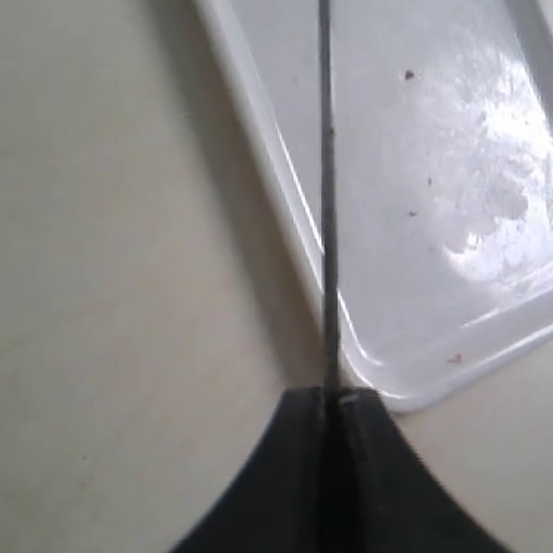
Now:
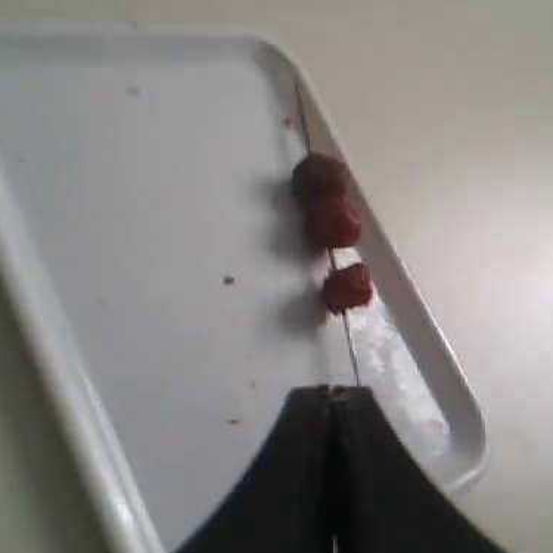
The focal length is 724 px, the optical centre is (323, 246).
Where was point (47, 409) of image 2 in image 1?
[250, 178]
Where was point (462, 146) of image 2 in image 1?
out of view
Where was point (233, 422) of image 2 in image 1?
[412, 214]
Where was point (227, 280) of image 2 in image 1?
[406, 72]
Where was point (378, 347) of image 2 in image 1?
[540, 160]
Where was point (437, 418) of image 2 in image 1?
out of view
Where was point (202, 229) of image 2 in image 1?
[383, 13]
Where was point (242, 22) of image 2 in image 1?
out of view
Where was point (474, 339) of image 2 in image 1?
out of view
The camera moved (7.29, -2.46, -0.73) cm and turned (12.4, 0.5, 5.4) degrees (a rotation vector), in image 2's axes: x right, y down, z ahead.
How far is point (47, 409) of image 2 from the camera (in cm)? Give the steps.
Match in image 1: (250, 178)
Lens distortion: small
With the camera's turn undone = (250, 178) rotated by (-12.4, -0.5, -5.4) degrees = (245, 343)
Disparity in x = 245 − 47 = 198 px
Pixels from centre = 245 − 323 = -78 px
Depth = (focal length × move right − pixels from centre × move ahead) / disparity = (724 × 7.29 − (-78) × (-0.73)) / 198 = (5277.96 − 56.94) / 198 = 5221.02 / 198 = 26.4 cm
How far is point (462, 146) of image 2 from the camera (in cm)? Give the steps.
Match in image 1: out of view, so can't triangulate
Estimated depth ≈ 47.8 cm
